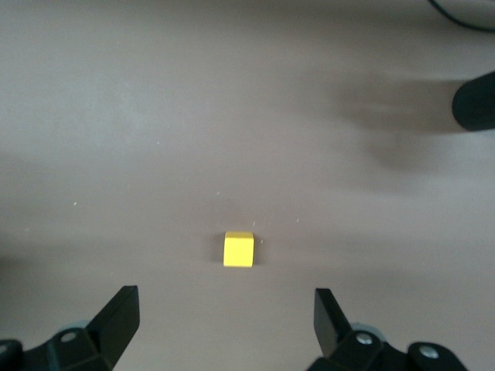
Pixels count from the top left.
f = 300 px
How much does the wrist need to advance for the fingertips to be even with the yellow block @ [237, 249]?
33.8 centimeters
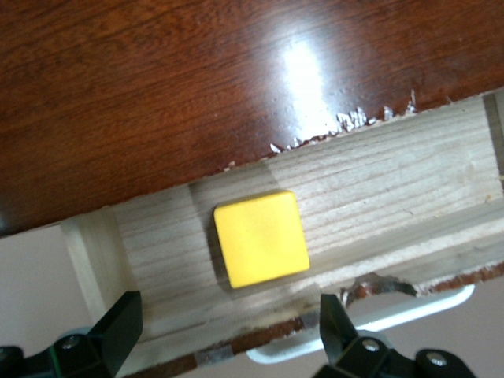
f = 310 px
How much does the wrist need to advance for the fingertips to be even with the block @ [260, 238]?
2.1 centimeters
